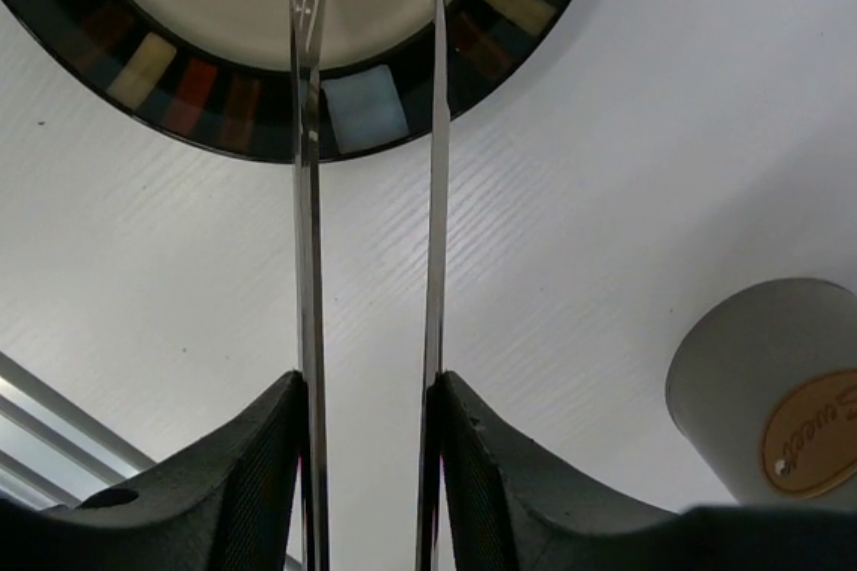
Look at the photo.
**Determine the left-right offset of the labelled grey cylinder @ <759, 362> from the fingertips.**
right by 163 millimetres

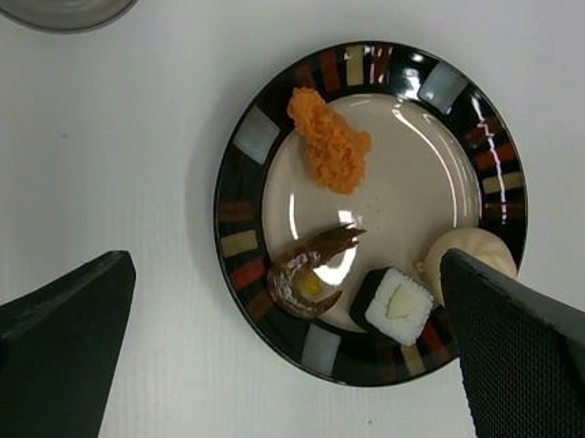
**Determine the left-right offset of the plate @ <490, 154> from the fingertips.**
right by 146 millimetres

